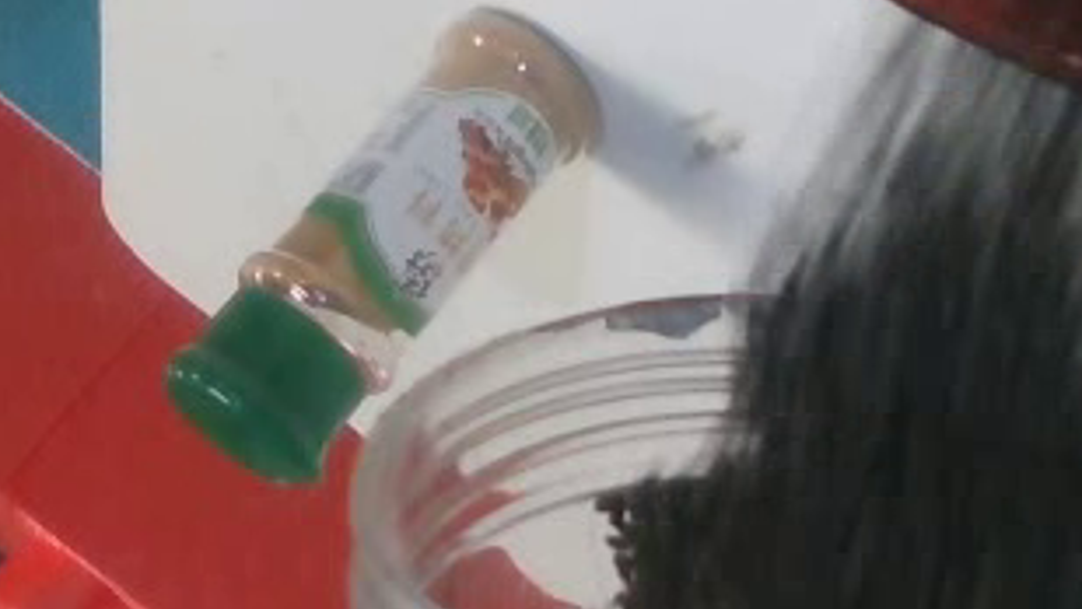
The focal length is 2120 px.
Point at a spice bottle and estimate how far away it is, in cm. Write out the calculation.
Position in the image: (306, 341)
Opposite edges: (218, 446), (552, 40)
Apparent span = √((552 − 218)² + (446 − 40)²) = 526 px
True span ≈ 10.4 cm
Distance from the camera = focal length × true span / apparent span = 2120 × 10.4 / 526 = 41.9 cm
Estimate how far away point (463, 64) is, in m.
0.421
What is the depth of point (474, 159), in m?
0.413
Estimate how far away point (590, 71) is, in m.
0.420
